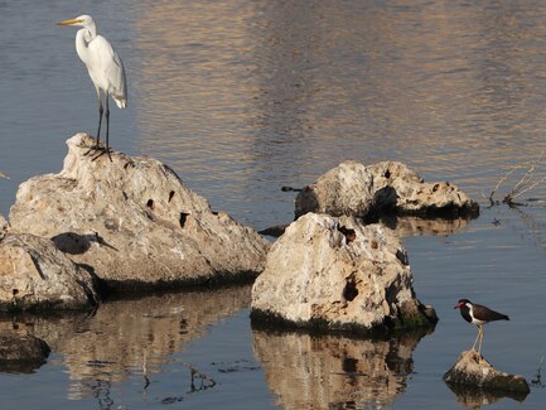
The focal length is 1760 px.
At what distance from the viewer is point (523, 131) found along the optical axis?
37.4m

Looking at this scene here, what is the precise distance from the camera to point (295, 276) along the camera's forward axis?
23499 millimetres

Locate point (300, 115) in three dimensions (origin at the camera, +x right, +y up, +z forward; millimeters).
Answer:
(624, 2015, 39601)

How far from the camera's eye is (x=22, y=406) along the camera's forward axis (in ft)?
66.1

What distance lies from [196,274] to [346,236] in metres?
2.81

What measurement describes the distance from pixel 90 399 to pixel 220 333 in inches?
133

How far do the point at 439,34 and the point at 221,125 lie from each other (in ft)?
50.4

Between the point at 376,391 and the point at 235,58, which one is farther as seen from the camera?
the point at 235,58

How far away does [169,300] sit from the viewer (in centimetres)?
2518

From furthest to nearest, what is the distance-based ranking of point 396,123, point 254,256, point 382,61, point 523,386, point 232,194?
point 382,61 → point 396,123 → point 232,194 → point 254,256 → point 523,386

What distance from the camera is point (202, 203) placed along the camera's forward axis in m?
26.6

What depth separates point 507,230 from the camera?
2918 cm

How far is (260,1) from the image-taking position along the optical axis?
58968mm

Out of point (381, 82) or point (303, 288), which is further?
point (381, 82)

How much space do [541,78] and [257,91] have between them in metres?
7.42

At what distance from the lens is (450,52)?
4863cm

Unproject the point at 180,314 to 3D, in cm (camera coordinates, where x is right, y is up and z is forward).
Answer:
(-128, -153, 2442)

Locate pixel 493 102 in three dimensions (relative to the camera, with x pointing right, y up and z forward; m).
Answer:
(5.13, 2.38, 41.04)

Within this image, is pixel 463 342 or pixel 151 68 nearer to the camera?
pixel 463 342

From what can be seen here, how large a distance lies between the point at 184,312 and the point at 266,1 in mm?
35444

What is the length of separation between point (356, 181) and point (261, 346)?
24.5 ft

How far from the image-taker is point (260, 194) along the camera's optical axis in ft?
103

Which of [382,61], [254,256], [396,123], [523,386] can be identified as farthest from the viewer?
[382,61]
